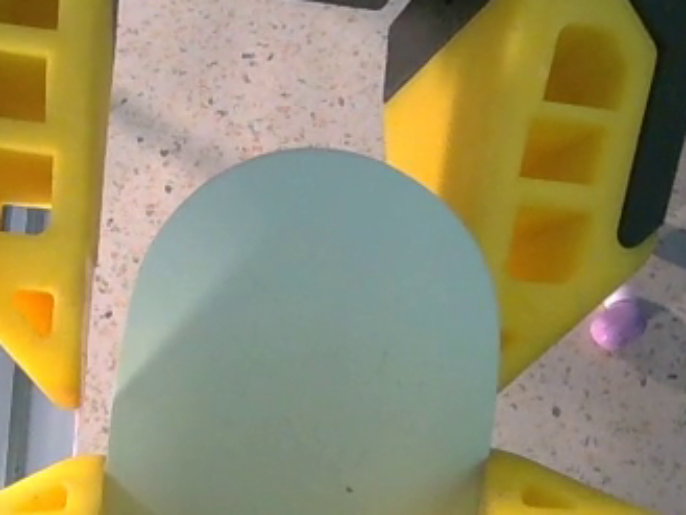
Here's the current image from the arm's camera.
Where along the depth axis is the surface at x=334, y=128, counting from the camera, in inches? 13.9 in
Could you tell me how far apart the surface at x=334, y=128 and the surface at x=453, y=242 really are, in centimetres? 27.0 cm
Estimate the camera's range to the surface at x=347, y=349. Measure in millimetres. 87 mm
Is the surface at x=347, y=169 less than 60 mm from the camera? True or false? false
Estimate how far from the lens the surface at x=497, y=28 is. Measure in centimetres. 10.9 cm
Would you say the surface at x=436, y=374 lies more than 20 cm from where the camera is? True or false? false
